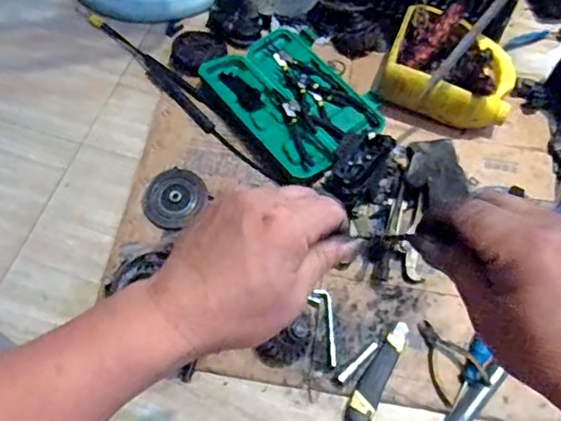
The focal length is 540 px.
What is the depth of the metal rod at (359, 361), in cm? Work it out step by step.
Edges: (378, 342), (338, 381)
Actual span ≈ 8.1 cm
Apparent span = √((378 - 338)² + (381 - 342)²) = 56 px
Depth = focal length · actual span / apparent span = 540 · 8.1 / 56 = 78.1 cm
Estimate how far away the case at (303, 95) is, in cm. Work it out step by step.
Edges: (211, 59), (316, 179)
Actual span ≈ 28.5 cm
Apparent span = √((316 - 211)² + (179 - 59)²) = 159 px
Depth = focal length · actual span / apparent span = 540 · 28.5 / 159 = 96.8 cm
